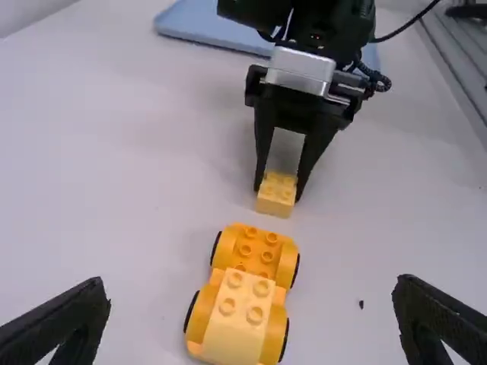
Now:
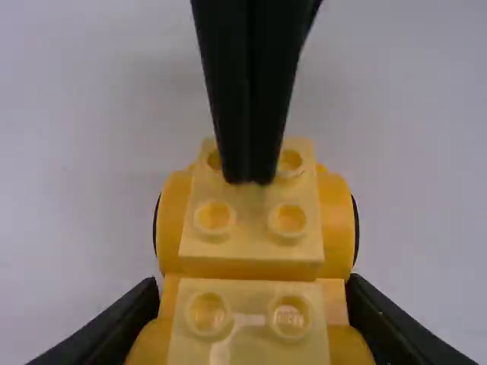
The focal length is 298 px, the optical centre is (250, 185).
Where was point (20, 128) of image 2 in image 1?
[135, 183]
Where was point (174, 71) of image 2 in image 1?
[220, 167]
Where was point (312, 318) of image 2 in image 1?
[269, 287]
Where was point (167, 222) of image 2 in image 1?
[219, 246]
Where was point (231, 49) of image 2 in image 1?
moved
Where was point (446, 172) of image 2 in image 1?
[351, 253]
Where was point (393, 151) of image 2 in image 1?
[327, 237]
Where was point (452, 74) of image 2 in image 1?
[371, 201]
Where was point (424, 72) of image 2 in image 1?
[357, 197]
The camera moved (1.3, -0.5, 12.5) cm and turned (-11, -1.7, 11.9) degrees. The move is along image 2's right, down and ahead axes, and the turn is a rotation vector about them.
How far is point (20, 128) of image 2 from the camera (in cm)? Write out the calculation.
Match in image 1: (135, 183)
Lens distortion: small
With the camera's turn undone = (135, 183) rotated by (11, 1.7, -11.9) degrees = (140, 149)
Shift in x = 140 − 20 = 120 px
Pixels from centre = 140 − 250 = -110 px
Depth = (focal length × move right − pixels from centre × move ahead) ÷ shift = (298 × 1.3 − (-110) × 12.5) ÷ 120 = (387.4 − (-1375)) ÷ 120 = 1762.4 ÷ 120 = 14.7 cm
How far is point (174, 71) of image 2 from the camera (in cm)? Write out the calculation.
Match in image 1: (220, 167)
Lens distortion: small
With the camera's turn undone = (220, 167) rotated by (11, 1.7, -11.9) degrees = (219, 115)
Shift in x = 219 − 174 = 45 px
Pixels from centre = 219 − 250 = -31 px
Depth = (focal length × move right − pixels from centre × move ahead) ÷ shift = (298 × 1.3 − (-31) × 12.5) ÷ 45 = (387.4 − (-387.5)) ÷ 45 = 774.9 ÷ 45 = 17.2 cm
